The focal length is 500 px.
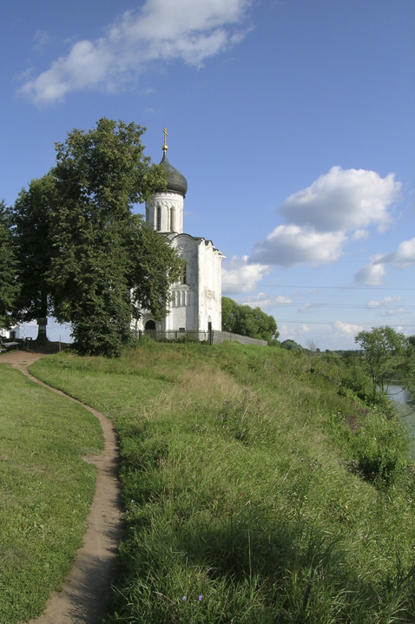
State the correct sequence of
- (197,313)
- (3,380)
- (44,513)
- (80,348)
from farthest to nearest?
(197,313) > (80,348) > (3,380) > (44,513)

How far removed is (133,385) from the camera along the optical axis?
53.9 feet

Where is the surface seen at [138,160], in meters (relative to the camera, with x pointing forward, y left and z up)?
(27.58, 3.83, 8.43)

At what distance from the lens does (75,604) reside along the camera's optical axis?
4.16 metres

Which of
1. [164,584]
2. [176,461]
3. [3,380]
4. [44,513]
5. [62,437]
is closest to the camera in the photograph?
[164,584]

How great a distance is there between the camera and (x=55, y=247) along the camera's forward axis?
1143 inches

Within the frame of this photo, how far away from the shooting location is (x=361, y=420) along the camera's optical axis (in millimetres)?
17688

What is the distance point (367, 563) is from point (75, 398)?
1092cm

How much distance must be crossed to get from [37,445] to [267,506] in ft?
14.3

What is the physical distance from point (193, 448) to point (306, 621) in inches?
152

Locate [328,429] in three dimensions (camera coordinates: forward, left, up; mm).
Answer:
(14297, -3482, -3370)

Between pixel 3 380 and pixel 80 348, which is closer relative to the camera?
pixel 3 380

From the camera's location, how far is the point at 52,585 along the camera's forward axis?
426 centimetres

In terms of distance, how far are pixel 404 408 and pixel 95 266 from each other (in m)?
22.9

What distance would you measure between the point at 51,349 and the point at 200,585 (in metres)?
27.2

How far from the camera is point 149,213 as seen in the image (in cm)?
4216

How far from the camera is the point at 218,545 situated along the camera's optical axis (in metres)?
4.42

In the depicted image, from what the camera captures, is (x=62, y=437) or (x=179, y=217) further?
(x=179, y=217)

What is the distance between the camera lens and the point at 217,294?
142ft

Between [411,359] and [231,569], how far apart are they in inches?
1496

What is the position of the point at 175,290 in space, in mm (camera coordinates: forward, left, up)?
(39438, 2513, 1722)

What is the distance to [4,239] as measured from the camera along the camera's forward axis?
27.9m

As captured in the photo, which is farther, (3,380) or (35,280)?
(35,280)
